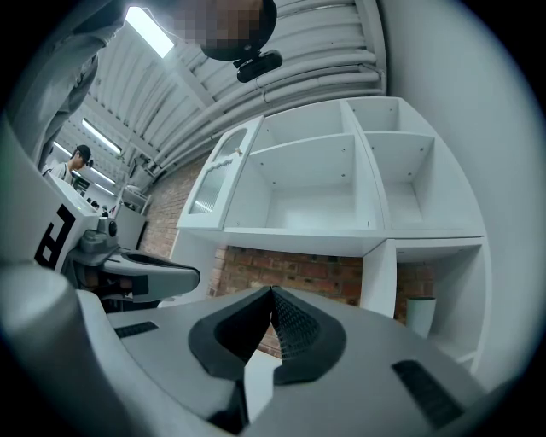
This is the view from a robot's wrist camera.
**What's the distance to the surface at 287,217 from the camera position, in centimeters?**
56 cm.

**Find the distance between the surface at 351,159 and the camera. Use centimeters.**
38 cm.

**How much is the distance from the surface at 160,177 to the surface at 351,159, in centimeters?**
345 cm.

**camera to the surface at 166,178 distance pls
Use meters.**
1.79 m.

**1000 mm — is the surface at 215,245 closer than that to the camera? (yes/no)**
Yes.

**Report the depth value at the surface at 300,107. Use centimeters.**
49 cm.

